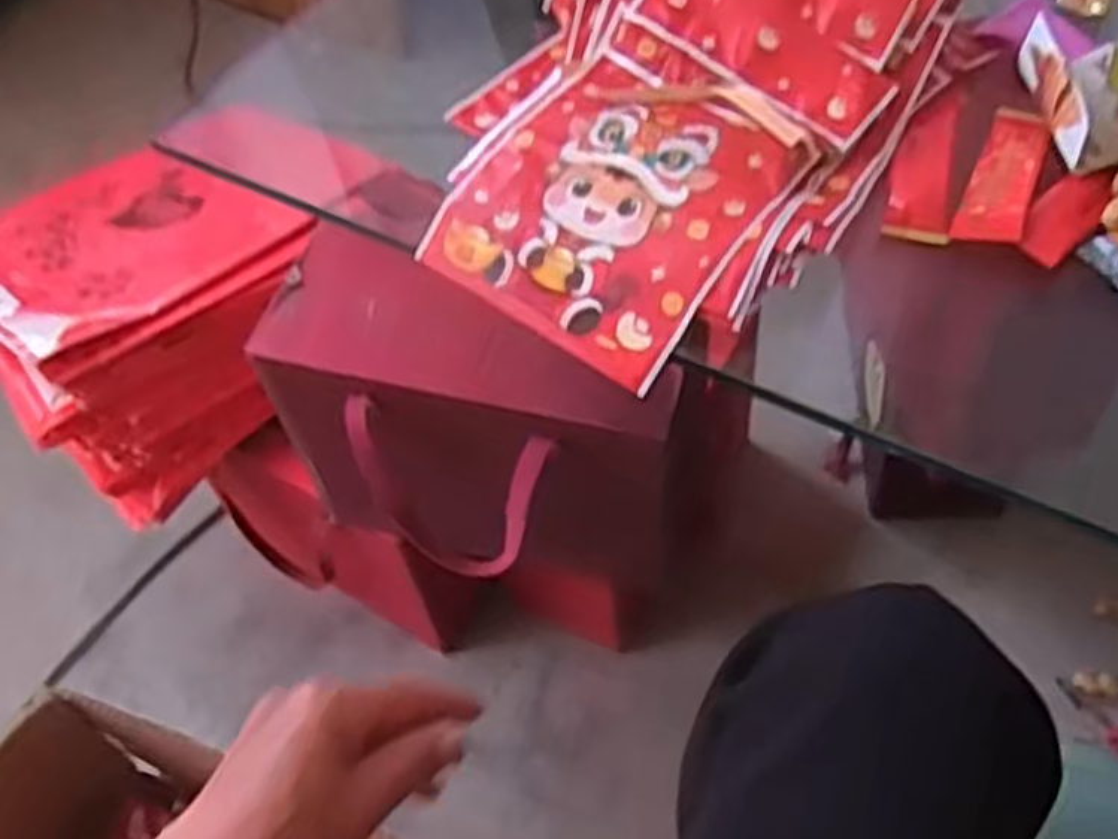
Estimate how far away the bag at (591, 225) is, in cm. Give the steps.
Edges: (708, 83), (531, 330)
True size ~ 15.2 cm
Apparent size = sqrt((708 - 531)**2 + (330 - 83)**2) = 304 px
Focal length ~ 1090 px
Distance from the camera = focal length * true size / apparent size = 1090 * 15.2 / 304 = 54.5 cm
